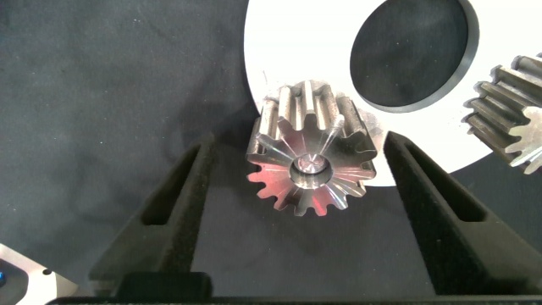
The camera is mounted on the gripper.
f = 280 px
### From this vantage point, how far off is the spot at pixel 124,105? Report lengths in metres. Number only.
0.136

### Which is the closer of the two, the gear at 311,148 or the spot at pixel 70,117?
gear at 311,148

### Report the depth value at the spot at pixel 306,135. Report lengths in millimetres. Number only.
97

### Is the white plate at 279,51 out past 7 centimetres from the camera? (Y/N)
Y

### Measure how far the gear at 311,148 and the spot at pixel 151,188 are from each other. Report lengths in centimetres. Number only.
11.3

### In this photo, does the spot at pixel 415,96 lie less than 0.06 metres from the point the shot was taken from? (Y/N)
N

